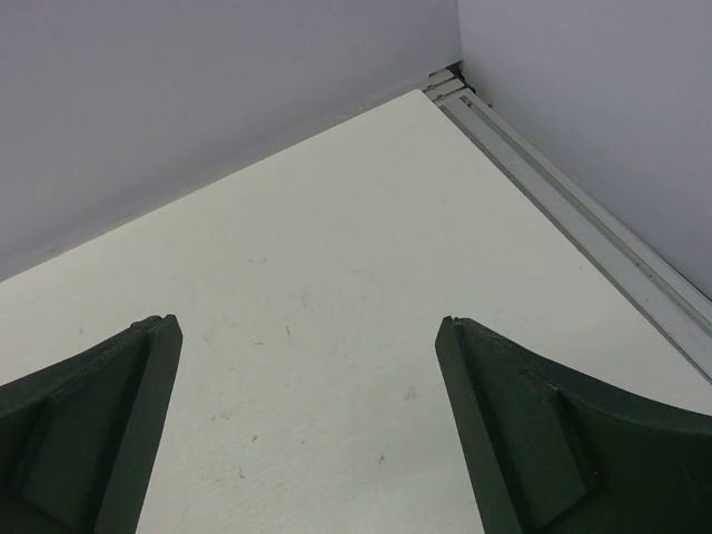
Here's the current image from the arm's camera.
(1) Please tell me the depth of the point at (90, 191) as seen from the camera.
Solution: 62.7 centimeters
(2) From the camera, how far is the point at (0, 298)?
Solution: 58.4 centimeters
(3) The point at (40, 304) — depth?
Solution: 55.7 centimeters
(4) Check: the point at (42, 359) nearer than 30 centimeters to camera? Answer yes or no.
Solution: No
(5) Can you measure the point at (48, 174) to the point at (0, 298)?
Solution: 17.3 centimeters
